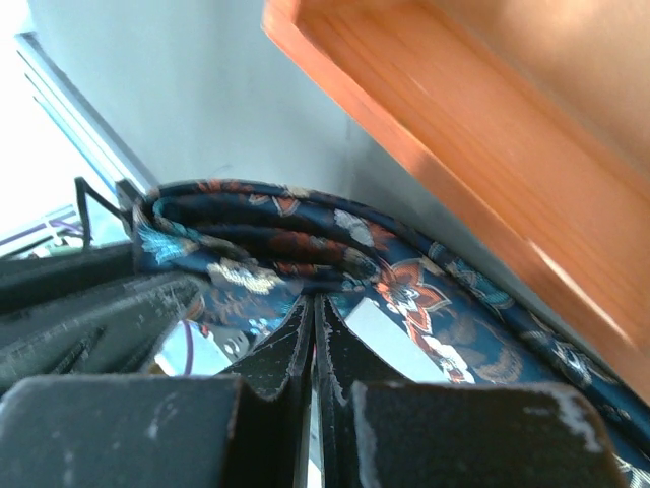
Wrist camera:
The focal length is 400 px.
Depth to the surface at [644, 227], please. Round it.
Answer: 0.08m
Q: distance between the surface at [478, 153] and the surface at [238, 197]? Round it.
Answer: 0.09m
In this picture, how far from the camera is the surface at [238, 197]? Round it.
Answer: 0.14m
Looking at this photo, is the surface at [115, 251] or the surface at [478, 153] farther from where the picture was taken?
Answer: the surface at [115, 251]
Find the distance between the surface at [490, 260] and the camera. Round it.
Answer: 0.13m
